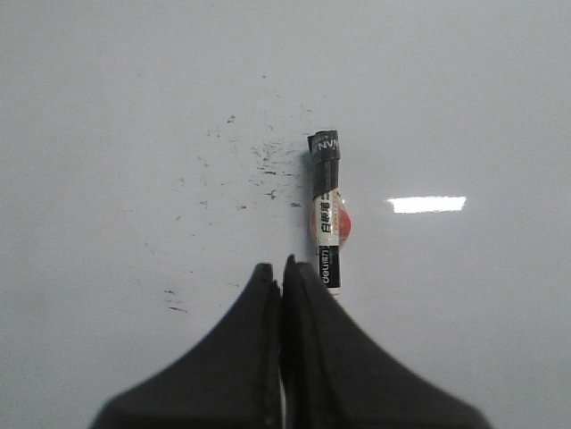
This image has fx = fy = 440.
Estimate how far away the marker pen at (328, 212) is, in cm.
31.7
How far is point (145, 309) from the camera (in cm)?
32.5
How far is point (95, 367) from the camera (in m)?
0.326
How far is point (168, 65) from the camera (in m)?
0.339
